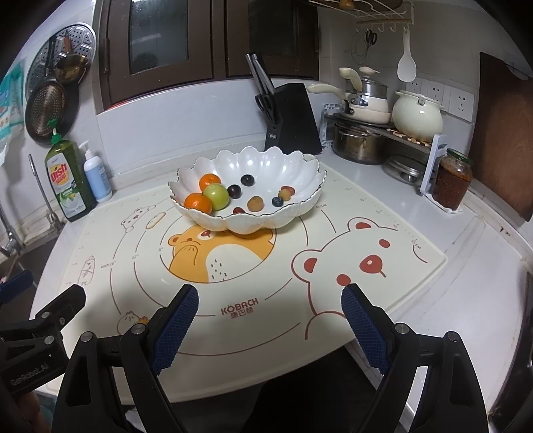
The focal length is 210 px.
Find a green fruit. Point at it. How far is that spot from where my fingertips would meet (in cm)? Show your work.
Where the fingertips would meet: pixel (271, 285), depth ≈ 12.9 cm
Green fruit: pixel (219, 196), depth ≈ 35.1 cm
Forward = object depth − fingertip depth = 35.1 − 12.9 = 22.2 cm
Right of the fingertips ≈ -8.9 cm
Down from the fingertips ≈ -9.4 cm
Total distance = √(forward² + right² + down²) = √(22.2² + (-8.9)² + (-9.4)²) = 25.7 cm
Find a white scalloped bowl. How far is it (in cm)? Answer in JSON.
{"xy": [272, 169], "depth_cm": 45.9}
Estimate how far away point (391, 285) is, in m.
0.239
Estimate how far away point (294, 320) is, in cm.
21.4
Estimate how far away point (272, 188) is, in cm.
43.5
